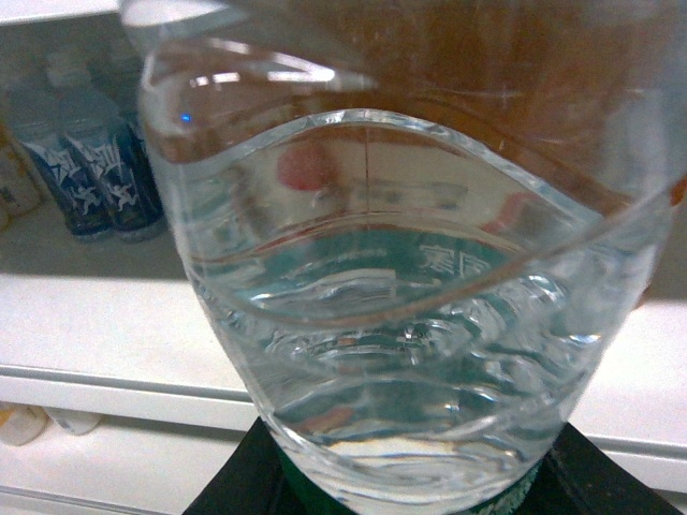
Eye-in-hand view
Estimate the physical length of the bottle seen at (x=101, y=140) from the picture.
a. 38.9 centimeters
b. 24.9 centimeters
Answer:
b
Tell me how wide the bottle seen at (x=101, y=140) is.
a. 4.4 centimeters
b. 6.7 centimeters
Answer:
b
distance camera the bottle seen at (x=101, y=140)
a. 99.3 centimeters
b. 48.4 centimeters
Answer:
b
